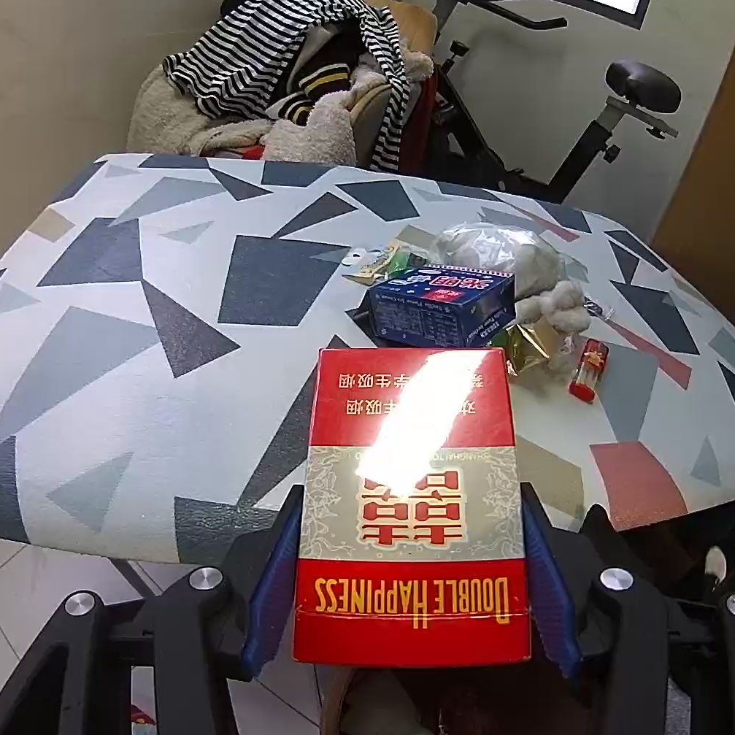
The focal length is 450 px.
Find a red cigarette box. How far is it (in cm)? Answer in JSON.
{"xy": [413, 545], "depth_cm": 10.0}
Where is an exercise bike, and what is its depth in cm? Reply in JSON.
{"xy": [458, 156], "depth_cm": 121.2}
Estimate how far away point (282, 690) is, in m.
0.520
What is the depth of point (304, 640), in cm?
8.7
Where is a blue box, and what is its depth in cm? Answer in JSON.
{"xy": [446, 308], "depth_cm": 29.2}
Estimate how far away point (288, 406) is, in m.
0.280
